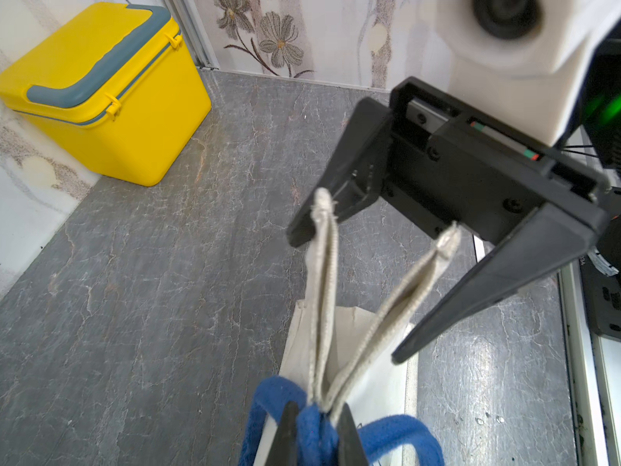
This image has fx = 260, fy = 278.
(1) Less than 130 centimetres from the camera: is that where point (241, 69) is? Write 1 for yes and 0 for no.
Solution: 1
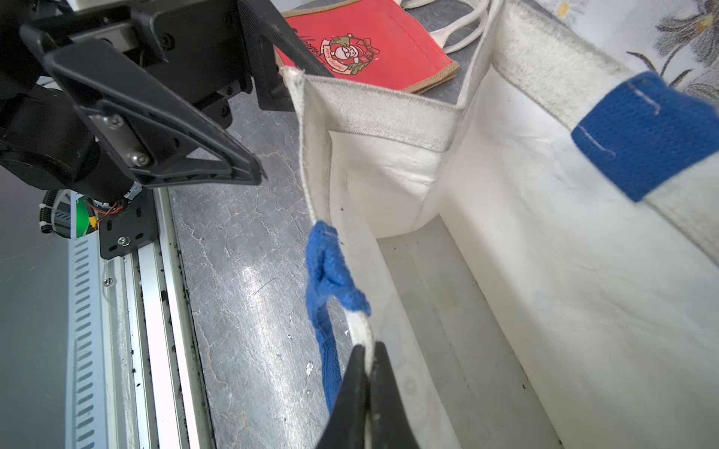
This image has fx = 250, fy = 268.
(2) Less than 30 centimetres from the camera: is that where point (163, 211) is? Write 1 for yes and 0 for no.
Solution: 0
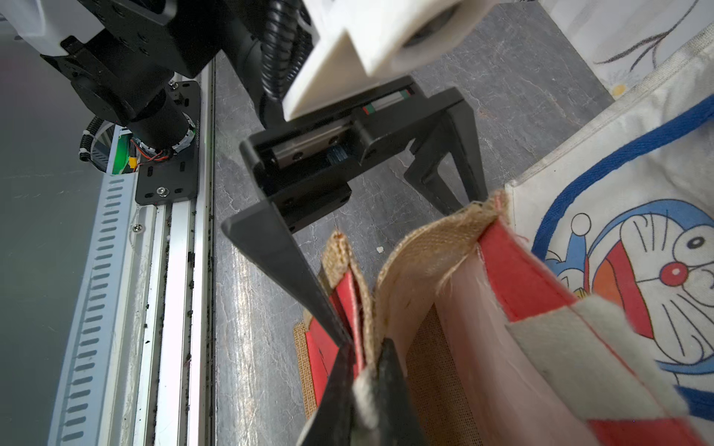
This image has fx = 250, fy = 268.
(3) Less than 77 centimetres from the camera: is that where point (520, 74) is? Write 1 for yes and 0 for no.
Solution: 1
